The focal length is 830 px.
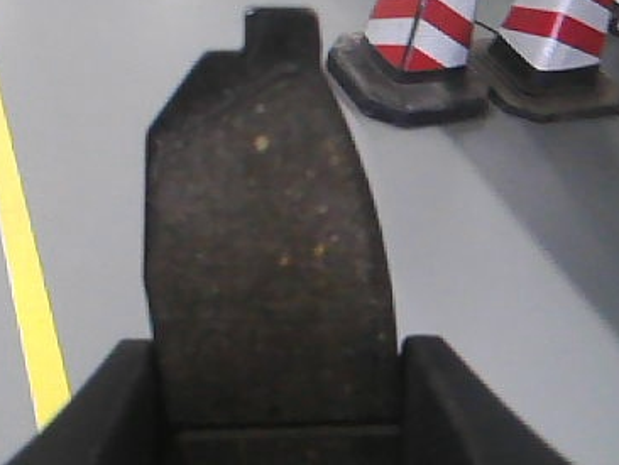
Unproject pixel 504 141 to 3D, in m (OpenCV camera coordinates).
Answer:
(0.487, -0.229, 2.096)

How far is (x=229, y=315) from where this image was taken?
115 mm

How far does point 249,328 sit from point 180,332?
0.011m

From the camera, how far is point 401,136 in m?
2.038

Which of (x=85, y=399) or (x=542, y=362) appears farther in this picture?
(x=542, y=362)

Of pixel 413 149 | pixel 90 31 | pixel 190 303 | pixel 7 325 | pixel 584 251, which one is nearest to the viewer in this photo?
pixel 190 303

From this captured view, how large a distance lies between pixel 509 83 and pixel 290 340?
223.3 centimetres

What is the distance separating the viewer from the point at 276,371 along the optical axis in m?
0.116

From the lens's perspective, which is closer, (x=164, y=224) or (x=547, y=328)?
(x=164, y=224)

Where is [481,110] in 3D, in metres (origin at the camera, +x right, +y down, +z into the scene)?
(0.440, -0.313, 2.144)

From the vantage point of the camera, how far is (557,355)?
1.578 meters

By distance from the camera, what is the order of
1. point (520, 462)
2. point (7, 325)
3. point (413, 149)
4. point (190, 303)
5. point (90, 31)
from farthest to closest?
1. point (90, 31)
2. point (413, 149)
3. point (7, 325)
4. point (190, 303)
5. point (520, 462)

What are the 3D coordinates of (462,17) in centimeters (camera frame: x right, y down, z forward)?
(37.3, -52.5, 202.5)

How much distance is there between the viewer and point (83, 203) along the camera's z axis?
1650 millimetres

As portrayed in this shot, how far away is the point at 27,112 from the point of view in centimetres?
184.2

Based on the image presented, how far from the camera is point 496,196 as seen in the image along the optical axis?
1915 mm

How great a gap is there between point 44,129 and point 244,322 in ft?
5.923

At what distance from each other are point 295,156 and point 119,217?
5.162 ft

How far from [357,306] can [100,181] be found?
1.652 meters

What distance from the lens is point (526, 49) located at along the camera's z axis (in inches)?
87.17

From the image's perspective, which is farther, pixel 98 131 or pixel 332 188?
pixel 98 131

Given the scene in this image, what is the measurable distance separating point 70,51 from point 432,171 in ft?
3.107

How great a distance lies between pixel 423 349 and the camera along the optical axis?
4.72 inches
